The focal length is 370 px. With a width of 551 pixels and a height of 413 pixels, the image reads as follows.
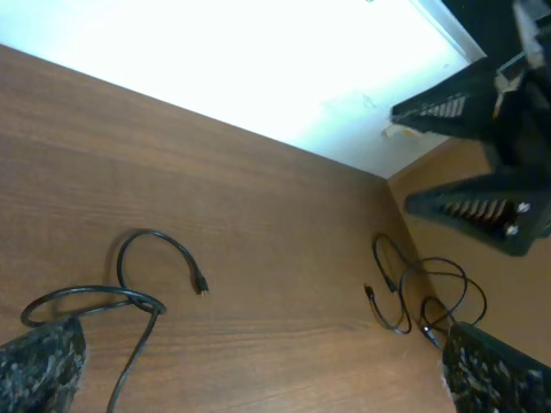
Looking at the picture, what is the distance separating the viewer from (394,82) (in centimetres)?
75.8

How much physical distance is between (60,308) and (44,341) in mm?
357

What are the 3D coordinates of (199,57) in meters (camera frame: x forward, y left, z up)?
(0.586, 0.121, 0.234)

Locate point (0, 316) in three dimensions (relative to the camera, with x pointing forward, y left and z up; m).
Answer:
(0.344, 0.258, -0.103)

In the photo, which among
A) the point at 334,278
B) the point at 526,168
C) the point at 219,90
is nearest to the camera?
the point at 526,168

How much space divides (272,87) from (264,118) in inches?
3.24

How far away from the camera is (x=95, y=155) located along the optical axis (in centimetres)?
49.9

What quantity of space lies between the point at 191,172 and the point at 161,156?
0.175 ft

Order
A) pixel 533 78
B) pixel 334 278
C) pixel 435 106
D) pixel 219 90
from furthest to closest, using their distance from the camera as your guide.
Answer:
1. pixel 334 278
2. pixel 219 90
3. pixel 435 106
4. pixel 533 78

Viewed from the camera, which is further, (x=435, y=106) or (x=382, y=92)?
(x=382, y=92)

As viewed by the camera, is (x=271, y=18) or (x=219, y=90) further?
(x=219, y=90)

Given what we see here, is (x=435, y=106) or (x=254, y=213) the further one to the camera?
(x=254, y=213)

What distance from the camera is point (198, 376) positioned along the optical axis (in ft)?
1.455

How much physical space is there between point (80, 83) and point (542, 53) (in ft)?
1.836

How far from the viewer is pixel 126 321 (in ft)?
1.376

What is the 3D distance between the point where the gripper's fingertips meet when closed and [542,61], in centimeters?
21.0

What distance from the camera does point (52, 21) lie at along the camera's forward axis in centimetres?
47.6

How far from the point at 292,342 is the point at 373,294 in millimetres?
284

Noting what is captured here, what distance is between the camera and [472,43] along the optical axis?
764mm

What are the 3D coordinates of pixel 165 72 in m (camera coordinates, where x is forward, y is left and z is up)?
(0.593, 0.176, 0.214)

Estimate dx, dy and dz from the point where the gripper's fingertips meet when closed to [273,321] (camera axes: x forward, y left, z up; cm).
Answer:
(47.0, 0.1, -14.1)

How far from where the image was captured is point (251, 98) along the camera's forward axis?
2.271 feet

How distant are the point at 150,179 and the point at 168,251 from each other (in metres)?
0.114

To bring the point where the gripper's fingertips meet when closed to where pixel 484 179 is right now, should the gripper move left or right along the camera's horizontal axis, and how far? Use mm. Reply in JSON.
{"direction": "right", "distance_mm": 121}

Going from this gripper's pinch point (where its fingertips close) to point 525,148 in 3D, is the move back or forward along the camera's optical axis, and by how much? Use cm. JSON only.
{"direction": "forward", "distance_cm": 13.1}

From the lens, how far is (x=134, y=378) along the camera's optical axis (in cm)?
39.6

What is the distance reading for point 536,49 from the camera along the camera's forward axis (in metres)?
0.200
